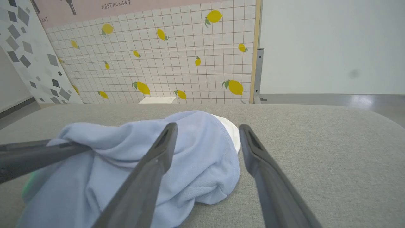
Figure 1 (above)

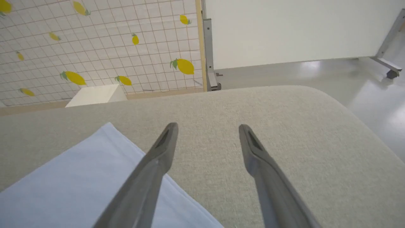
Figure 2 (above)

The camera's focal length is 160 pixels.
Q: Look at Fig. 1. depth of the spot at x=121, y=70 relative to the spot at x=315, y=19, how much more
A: 180 millimeters
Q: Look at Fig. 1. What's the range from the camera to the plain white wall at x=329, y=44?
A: 853 millimeters
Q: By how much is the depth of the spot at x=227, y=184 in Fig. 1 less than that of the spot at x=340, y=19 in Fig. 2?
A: 667 millimeters
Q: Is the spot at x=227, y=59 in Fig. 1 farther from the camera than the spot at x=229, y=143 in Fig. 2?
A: yep
